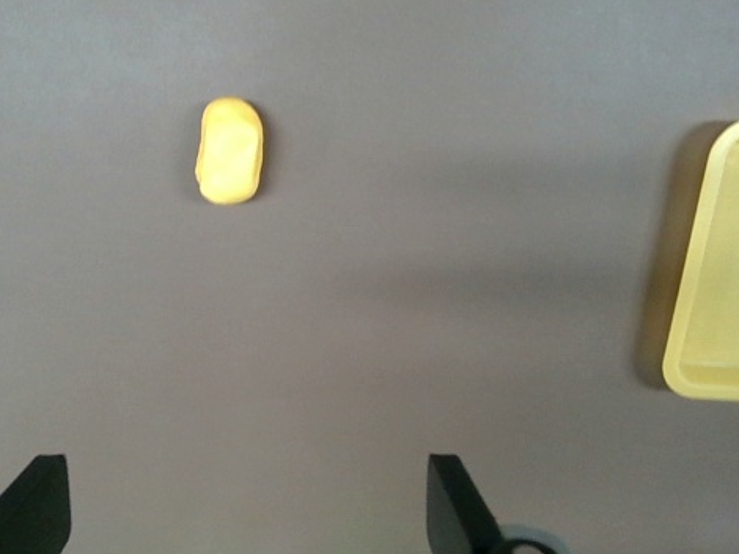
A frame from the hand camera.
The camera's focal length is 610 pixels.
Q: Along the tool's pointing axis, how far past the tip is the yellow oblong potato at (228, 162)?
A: Roughly 0.365 m.
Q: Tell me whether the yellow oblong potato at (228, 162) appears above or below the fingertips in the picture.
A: Above.
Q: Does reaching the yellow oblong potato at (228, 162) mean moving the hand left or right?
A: Left.
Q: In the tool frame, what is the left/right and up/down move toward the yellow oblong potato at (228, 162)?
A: 0.040 m to the left, then 0.117 m up.
